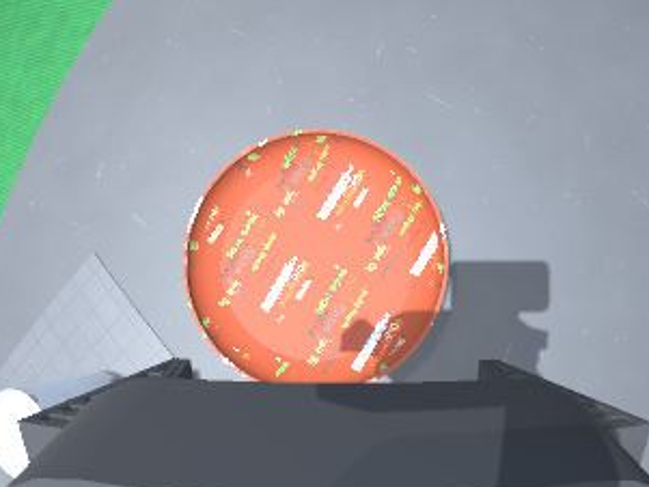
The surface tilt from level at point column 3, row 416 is 0 degrees.
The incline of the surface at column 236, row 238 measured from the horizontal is 2 degrees.
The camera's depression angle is 79 degrees.
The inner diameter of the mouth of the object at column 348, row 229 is 7.6 inches.
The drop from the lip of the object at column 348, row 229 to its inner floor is 0.9 inches.
